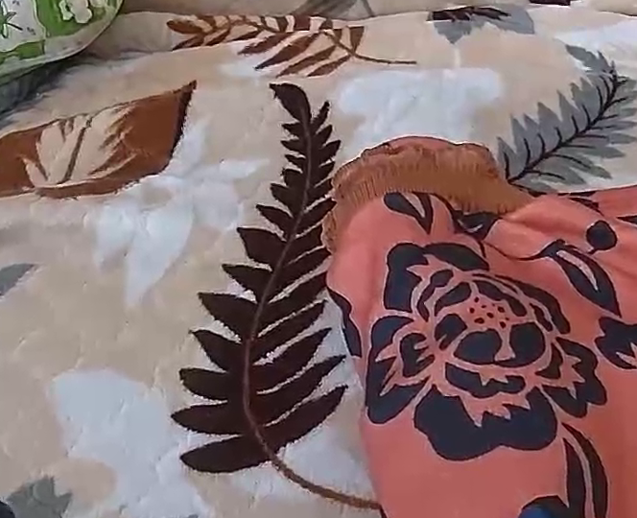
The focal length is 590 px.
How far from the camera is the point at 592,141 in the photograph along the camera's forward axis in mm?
312

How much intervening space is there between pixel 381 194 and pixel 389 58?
0.681 ft

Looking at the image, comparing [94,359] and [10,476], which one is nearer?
[10,476]

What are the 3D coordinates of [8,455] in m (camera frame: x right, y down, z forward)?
(-0.113, 0.070, 0.184)

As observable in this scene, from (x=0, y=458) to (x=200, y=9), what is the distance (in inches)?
14.17

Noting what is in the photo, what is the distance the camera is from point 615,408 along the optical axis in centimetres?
13.7

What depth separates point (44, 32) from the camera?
31.9 centimetres

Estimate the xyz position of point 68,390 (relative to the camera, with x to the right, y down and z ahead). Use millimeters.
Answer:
(-95, 49, 205)

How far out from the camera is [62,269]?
9.87 inches

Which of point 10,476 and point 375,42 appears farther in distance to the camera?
point 375,42

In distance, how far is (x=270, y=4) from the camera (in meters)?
0.426

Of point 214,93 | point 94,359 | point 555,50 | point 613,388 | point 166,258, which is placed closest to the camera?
point 613,388

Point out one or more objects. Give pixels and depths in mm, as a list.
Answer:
- folded orange floral garment [631,440]: 131 mm
- leaf-print blanket [36,364]: 213 mm

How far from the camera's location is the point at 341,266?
19.6cm

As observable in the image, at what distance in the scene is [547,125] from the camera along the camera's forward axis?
1.055ft

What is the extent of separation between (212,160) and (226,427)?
0.494 ft

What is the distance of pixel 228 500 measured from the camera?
176 mm

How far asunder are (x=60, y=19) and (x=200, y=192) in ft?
0.516
